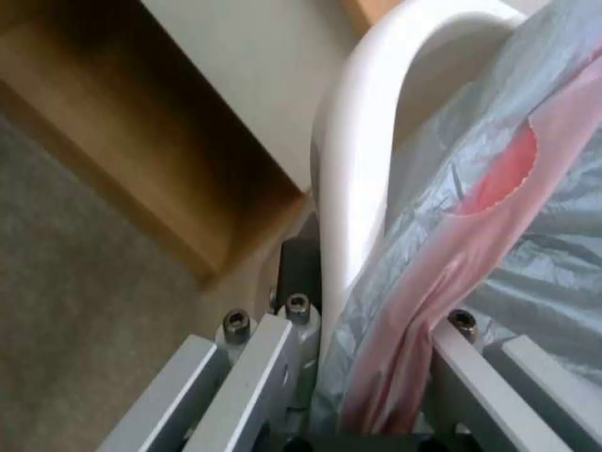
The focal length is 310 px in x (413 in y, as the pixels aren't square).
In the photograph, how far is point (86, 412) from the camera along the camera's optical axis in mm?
392

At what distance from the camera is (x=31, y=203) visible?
1.355ft

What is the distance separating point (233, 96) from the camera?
0.33 m

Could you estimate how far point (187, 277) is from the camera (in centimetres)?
53.9

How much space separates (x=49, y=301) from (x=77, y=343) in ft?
0.18

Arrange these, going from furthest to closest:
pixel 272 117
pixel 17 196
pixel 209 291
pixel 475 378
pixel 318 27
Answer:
pixel 209 291
pixel 17 196
pixel 272 117
pixel 318 27
pixel 475 378

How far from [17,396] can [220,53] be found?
376 mm

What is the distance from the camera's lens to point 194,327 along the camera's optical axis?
0.53 m

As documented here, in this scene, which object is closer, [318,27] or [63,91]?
[318,27]

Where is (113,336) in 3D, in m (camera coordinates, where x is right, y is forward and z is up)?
(-0.271, 0.439, -0.120)

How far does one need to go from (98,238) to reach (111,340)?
0.383ft

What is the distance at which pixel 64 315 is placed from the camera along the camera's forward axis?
405mm

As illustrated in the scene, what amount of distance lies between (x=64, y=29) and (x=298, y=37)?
1.307 ft

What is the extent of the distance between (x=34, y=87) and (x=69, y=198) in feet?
0.38

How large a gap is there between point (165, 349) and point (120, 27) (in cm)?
41.8

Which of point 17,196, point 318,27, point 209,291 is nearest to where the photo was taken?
point 318,27

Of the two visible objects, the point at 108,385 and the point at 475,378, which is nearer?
the point at 475,378

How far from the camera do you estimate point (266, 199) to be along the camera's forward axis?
0.50 m

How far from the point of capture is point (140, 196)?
0.46 meters

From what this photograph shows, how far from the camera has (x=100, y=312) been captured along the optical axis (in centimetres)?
43.6

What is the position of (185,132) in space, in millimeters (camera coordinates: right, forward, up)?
(-213, 559, 128)

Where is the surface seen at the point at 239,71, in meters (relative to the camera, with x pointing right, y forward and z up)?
(-0.063, 0.312, 0.118)
